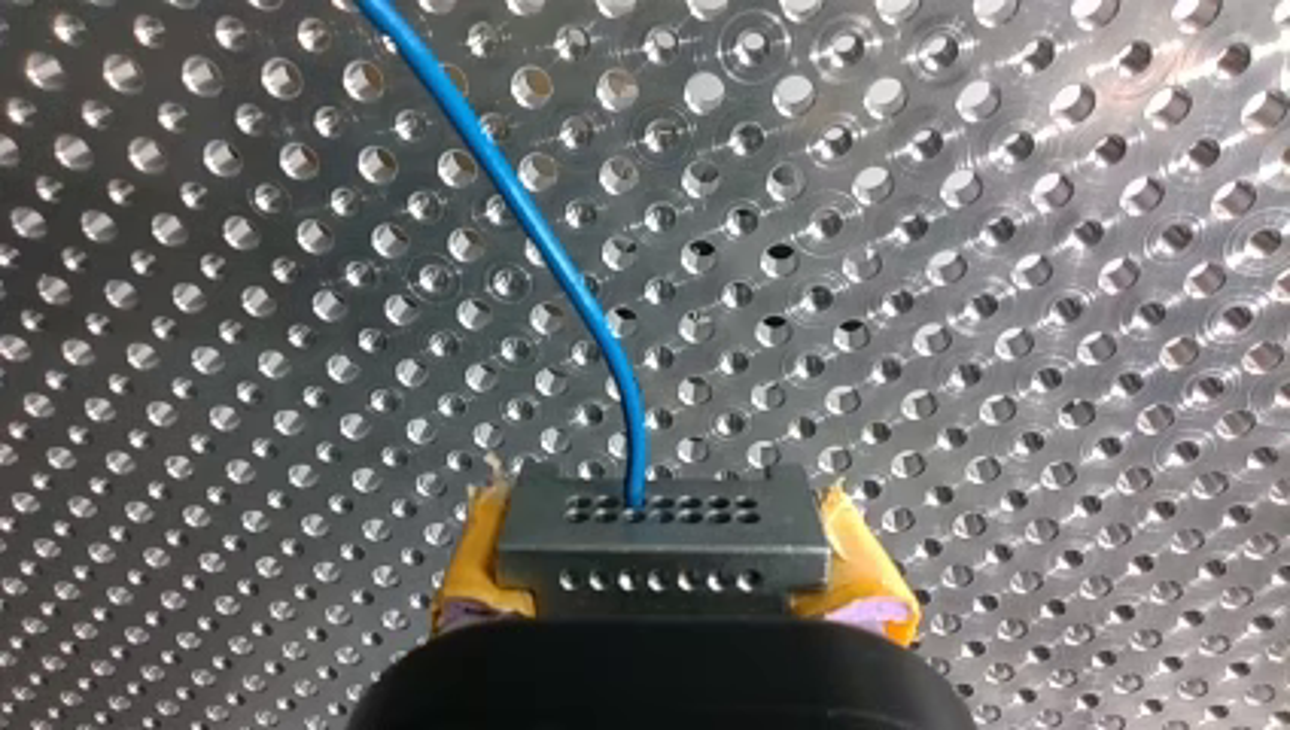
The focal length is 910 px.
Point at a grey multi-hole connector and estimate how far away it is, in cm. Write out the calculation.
Pixel: (719, 549)
Opposite edges: (500, 540), (826, 544)
Apparent span = √((826 − 500)² + (544 − 540)²) = 326 px
True span ≈ 4.0 cm
Distance from the camera = focal length × true span / apparent span = 910 × 4.0 / 326 = 11.2 cm
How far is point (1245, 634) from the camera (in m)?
0.276
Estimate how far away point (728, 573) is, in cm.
11.2
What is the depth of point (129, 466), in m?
0.294
